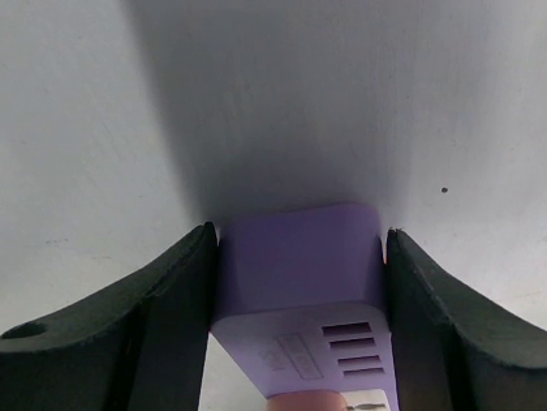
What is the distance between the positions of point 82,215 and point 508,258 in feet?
0.450

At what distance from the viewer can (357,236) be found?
0.445 ft

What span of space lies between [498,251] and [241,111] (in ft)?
0.335

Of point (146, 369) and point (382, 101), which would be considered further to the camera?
point (382, 101)

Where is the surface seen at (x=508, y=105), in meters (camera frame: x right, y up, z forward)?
(0.057, 0.024, 0.118)

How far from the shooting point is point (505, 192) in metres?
0.143

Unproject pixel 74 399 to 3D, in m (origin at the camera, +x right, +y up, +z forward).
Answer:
(-0.024, -0.024, 0.066)

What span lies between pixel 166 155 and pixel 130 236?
0.121ft

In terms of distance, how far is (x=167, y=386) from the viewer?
103mm

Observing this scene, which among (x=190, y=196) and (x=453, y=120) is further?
(x=190, y=196)

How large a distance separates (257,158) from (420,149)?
0.043 metres

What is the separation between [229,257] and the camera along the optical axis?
0.141 metres

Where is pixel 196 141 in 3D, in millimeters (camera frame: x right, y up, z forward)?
(-19, 16, 128)

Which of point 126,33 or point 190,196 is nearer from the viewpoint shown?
point 126,33

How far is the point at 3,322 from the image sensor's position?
196 millimetres

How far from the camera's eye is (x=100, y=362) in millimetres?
73

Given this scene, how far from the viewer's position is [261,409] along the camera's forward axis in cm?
27.2

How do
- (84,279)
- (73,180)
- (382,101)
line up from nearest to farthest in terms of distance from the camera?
1. (382,101)
2. (73,180)
3. (84,279)

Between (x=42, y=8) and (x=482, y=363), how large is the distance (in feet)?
0.325

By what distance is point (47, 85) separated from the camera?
0.115 meters

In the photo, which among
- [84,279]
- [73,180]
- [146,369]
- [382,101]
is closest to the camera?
[146,369]

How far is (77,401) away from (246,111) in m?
0.073

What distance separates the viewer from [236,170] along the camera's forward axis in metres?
0.136
